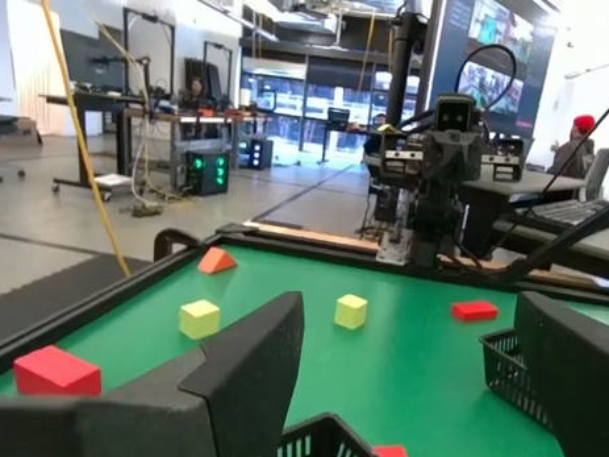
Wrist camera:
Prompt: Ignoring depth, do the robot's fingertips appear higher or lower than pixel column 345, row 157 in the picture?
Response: lower

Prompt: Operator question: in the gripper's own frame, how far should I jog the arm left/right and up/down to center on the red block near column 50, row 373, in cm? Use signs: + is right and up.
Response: (-26.3, -15.7)

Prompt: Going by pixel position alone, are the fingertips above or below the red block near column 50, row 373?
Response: above

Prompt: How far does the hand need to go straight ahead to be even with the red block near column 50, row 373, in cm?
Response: 18.1

